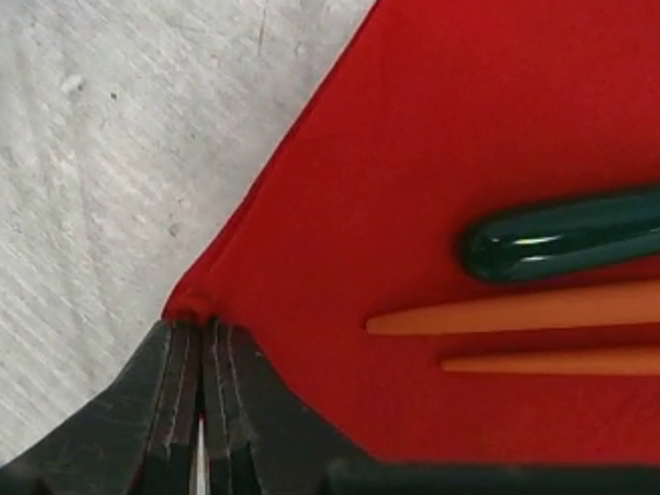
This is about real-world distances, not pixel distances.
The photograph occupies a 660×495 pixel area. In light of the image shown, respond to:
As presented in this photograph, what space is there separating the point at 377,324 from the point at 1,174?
0.089m

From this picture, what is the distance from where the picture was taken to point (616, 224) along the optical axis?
15.9 centimetres

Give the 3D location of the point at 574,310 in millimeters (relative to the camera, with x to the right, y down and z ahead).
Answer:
(47, 12, 164)

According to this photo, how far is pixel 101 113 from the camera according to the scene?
0.165 m

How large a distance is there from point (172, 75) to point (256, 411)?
91 millimetres

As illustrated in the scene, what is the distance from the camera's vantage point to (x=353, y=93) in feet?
0.535

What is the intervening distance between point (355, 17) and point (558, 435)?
9.8cm

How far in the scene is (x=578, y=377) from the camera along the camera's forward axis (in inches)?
6.86

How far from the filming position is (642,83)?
0.537 ft

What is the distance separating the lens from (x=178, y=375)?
111mm

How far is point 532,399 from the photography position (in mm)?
176

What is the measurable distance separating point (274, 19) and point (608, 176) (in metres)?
0.074

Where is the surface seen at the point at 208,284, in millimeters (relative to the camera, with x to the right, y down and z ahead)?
(-27, 8, 172)

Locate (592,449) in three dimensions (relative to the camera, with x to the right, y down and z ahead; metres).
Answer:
(0.054, 0.043, 0.178)

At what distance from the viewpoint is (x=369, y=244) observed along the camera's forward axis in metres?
0.170

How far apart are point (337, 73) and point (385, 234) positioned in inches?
1.37

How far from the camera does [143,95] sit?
164 mm
